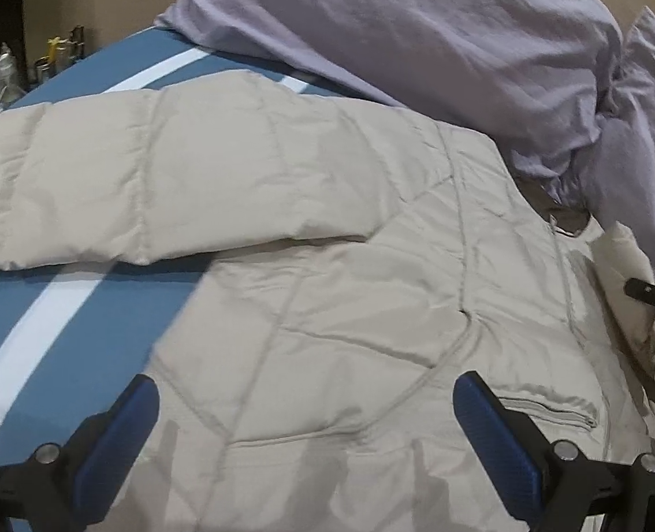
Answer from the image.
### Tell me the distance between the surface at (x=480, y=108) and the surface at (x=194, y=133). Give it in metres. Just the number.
0.342

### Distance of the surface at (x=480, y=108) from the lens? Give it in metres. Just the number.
0.382

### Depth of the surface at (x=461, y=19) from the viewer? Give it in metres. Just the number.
0.319

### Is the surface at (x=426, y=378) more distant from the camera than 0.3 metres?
no

